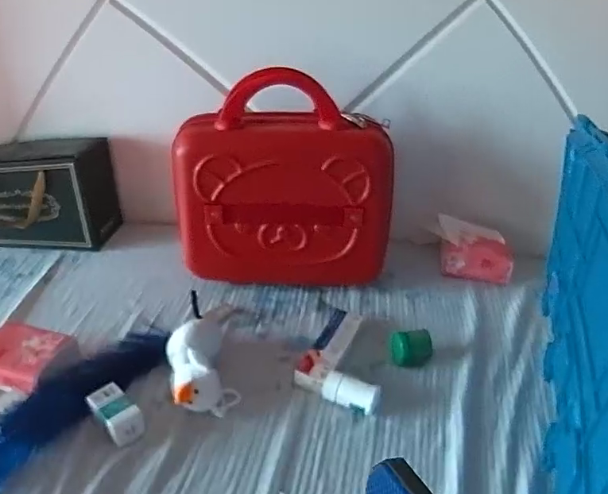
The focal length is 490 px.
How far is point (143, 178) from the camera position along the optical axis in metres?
0.852

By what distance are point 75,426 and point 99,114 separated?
56.5 cm

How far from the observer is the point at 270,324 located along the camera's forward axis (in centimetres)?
63.8

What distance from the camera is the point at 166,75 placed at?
76.0 cm

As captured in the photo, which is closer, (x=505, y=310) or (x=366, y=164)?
(x=366, y=164)

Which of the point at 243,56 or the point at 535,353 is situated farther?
the point at 243,56

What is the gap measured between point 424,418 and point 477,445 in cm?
6.8

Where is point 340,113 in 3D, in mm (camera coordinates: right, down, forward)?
(53, -171, 620)

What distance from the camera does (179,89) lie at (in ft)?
2.524

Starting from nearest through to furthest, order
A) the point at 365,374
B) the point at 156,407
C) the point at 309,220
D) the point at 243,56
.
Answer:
the point at 156,407, the point at 365,374, the point at 309,220, the point at 243,56

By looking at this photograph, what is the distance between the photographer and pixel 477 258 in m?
0.737

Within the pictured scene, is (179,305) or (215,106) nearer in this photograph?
(179,305)

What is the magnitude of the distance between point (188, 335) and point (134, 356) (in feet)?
0.250

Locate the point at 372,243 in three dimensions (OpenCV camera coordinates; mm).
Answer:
(93, -6, 661)

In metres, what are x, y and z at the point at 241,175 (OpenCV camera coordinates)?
(-0.077, -0.090, 0.616)

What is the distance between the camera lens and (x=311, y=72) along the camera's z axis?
741mm

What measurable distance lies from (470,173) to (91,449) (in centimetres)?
69.4

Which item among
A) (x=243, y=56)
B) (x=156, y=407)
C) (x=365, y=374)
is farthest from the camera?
(x=243, y=56)

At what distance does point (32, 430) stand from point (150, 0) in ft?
2.165

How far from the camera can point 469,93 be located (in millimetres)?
726

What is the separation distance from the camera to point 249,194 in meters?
0.627

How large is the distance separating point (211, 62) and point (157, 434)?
1.865 feet

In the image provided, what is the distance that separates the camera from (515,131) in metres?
0.743
